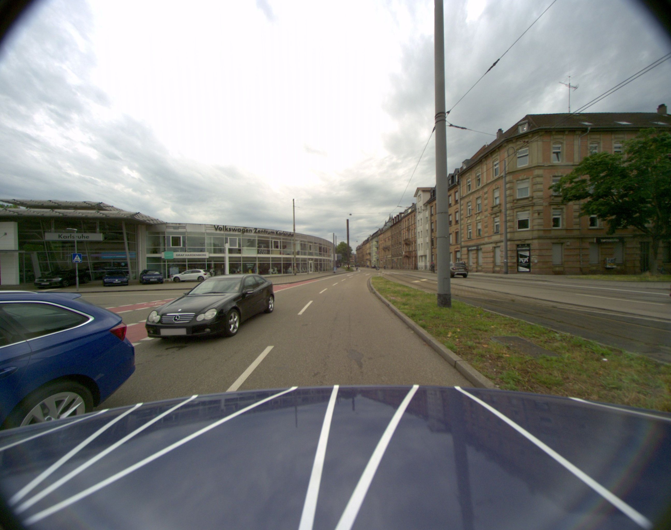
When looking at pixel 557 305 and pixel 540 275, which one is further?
pixel 540 275

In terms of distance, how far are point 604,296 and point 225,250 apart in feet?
113

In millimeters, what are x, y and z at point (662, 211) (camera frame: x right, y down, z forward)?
(24024, -4111, 17365)

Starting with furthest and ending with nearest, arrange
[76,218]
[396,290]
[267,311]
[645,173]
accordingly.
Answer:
[76,218], [645,173], [396,290], [267,311]

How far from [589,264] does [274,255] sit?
38644 millimetres

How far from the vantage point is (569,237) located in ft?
82.3

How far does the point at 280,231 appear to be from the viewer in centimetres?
3723

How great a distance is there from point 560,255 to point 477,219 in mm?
10453

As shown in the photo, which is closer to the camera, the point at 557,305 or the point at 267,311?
the point at 267,311

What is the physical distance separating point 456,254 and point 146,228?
4441cm

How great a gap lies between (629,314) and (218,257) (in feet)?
115

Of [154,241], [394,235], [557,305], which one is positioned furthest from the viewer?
[394,235]

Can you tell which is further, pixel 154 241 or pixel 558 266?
pixel 154 241

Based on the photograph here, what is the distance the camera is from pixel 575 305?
8.87 metres

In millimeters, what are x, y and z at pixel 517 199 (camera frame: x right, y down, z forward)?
(20031, -7573, 26179)

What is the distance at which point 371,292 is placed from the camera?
13866 millimetres

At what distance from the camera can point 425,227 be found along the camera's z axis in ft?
169

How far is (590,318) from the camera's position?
6801mm

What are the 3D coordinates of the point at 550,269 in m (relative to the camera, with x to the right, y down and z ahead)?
(22.80, 0.22, 25.17)

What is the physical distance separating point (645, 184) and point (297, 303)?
23486 mm

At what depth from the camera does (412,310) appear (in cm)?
793

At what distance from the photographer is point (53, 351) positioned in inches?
83.4

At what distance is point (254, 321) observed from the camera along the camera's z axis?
7591mm
